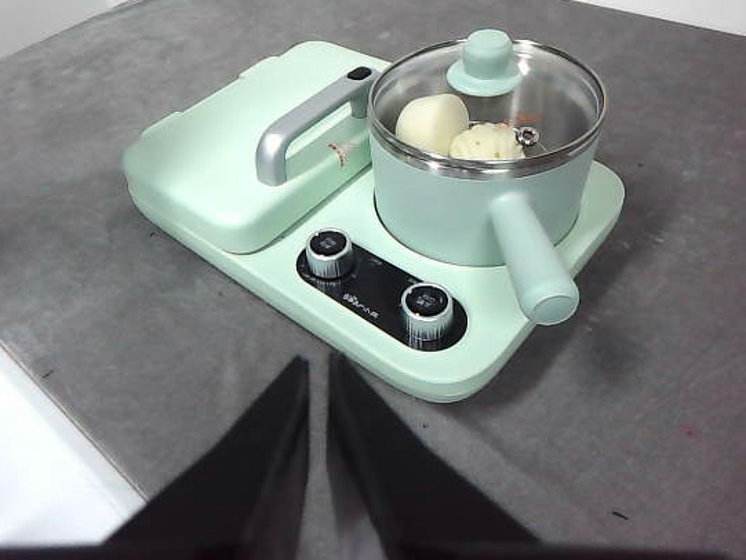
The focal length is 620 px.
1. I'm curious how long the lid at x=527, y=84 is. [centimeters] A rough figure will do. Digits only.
16
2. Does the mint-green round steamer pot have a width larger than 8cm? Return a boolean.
true
